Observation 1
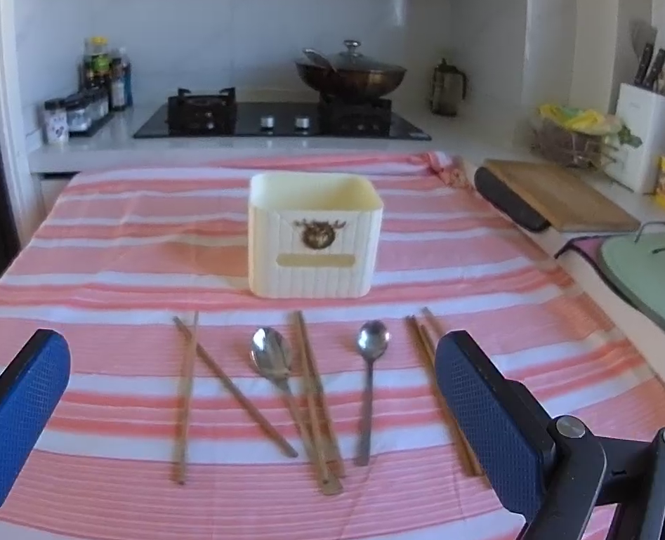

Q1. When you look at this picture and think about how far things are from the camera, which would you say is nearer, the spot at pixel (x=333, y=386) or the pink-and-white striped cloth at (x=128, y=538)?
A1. The pink-and-white striped cloth at (x=128, y=538).

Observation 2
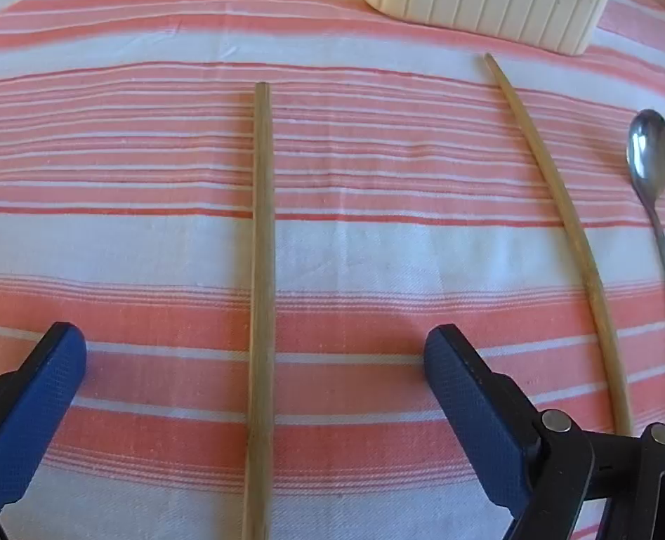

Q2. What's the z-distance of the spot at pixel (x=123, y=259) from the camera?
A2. ~12 centimeters.

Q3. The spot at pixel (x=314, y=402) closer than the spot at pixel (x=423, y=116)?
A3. Yes.

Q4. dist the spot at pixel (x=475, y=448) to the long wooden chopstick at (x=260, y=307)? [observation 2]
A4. ~7 centimeters.

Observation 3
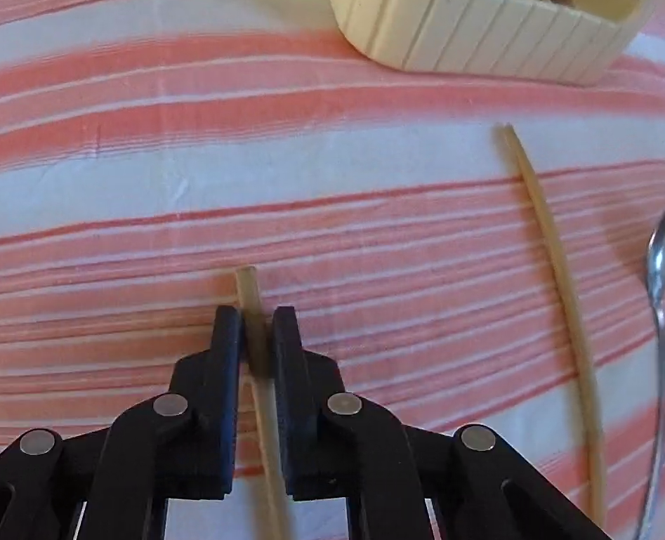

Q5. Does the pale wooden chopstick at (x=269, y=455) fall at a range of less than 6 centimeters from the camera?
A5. No.

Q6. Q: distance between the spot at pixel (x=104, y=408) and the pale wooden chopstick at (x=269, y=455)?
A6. ~5 centimeters.

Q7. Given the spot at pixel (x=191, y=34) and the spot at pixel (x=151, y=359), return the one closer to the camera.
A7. The spot at pixel (x=151, y=359).

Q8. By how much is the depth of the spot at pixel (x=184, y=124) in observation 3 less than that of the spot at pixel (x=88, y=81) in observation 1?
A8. 92 centimeters.

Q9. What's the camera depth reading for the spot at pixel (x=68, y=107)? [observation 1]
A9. ~85 centimeters.

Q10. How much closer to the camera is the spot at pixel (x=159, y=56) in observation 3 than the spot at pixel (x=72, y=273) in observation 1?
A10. 38 centimeters.

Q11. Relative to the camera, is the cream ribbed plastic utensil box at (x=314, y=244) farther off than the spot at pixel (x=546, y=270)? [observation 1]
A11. No.

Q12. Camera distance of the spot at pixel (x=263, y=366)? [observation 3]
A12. ~12 centimeters.

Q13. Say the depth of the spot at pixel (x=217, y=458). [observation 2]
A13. ~10 centimeters.

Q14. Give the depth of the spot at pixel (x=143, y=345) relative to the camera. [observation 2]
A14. ~11 centimeters.

